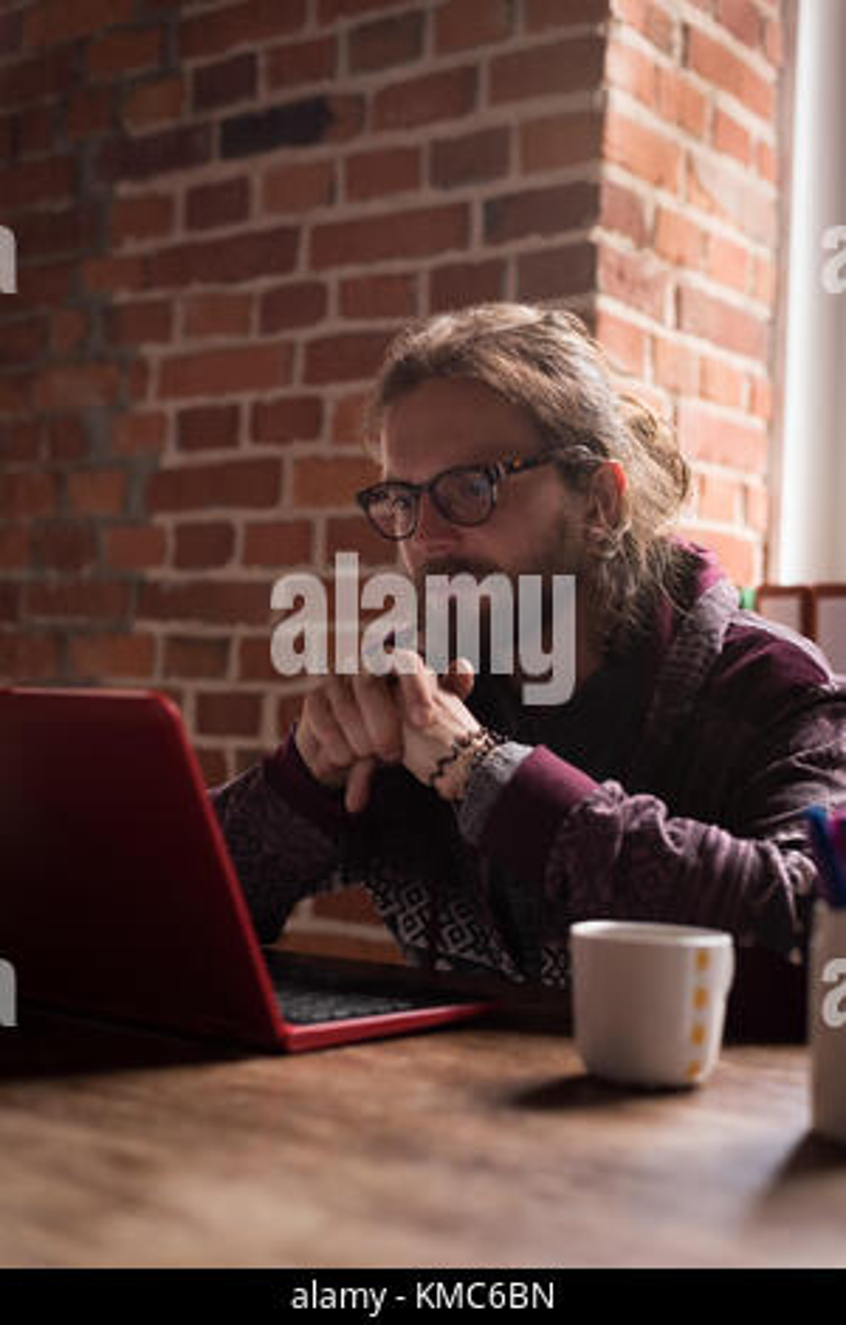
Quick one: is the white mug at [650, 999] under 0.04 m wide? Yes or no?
no
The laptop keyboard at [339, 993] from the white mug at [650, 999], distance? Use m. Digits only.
0.25
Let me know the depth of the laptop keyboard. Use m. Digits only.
1.53
